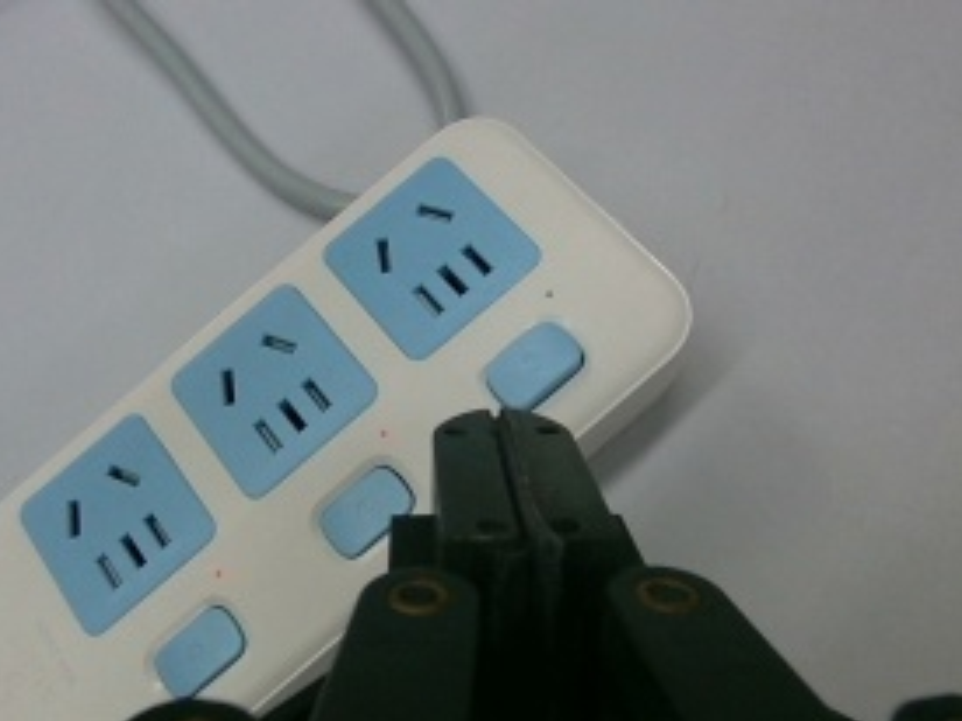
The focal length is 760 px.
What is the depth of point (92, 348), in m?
0.202
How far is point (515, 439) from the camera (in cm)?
10.8
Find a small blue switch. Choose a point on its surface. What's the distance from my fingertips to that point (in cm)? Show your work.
Where the fingertips would meet: at (498, 470), depth ≈ 11.4 cm
Small blue switch: at (362, 516), depth ≈ 14.5 cm
Ahead = object depth − fingertip depth = 14.5 − 11.4 = 3.1 cm
Right of the fingertips ≈ -2.3 cm
Down from the fingertips ≈ 1.1 cm
Distance = √(ahead² + right² + down²) = √(3.1² + (-2.3)² + 1.1²) = 4.0 cm
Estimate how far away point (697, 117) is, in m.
0.185
